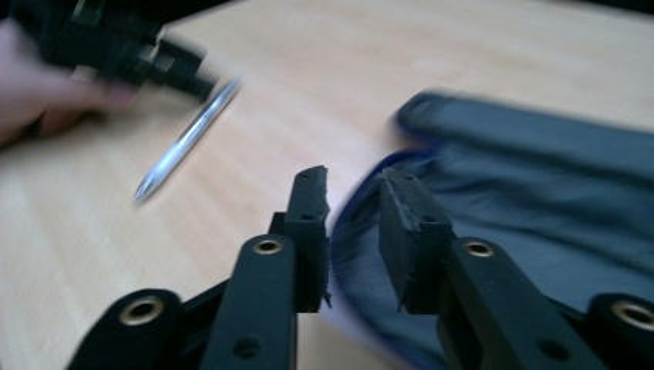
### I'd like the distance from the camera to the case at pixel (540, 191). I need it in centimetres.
19.1

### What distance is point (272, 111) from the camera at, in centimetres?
28.3

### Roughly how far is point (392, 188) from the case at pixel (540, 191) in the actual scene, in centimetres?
14.4

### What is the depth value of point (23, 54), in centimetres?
23.2

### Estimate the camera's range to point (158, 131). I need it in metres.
0.272

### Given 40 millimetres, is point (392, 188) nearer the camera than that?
no

